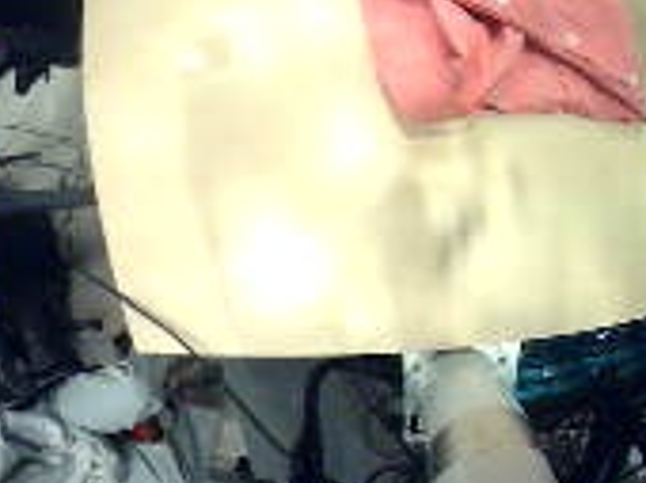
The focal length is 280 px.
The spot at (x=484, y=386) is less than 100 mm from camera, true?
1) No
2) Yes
1

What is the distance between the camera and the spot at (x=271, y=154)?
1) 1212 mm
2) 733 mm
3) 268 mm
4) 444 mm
3

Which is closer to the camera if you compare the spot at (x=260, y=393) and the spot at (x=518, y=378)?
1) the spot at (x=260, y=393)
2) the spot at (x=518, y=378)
2

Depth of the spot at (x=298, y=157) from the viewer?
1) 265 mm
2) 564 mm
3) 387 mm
1

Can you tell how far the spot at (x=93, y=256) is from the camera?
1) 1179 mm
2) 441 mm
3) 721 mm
1

